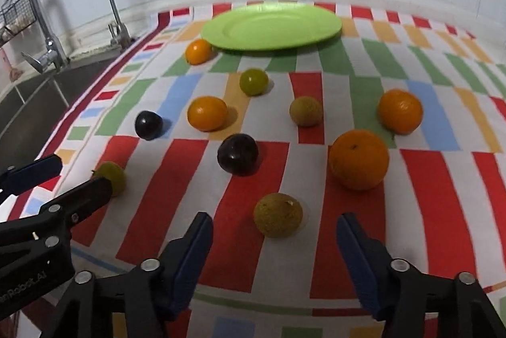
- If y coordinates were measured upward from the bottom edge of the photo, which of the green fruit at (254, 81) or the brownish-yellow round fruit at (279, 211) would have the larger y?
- The green fruit.
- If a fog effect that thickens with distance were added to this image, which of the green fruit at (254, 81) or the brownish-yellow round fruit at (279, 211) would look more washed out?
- The green fruit.
